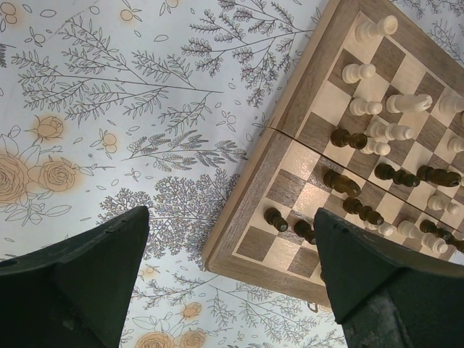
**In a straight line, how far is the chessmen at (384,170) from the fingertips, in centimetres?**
Distance is 19.9 cm.

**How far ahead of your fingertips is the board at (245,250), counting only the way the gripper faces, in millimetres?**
38 mm or so.

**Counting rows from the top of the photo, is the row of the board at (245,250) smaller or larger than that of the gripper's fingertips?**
The row number is larger for the board at (245,250).

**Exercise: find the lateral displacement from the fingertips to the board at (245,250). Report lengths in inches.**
Something like 0.5 in right.

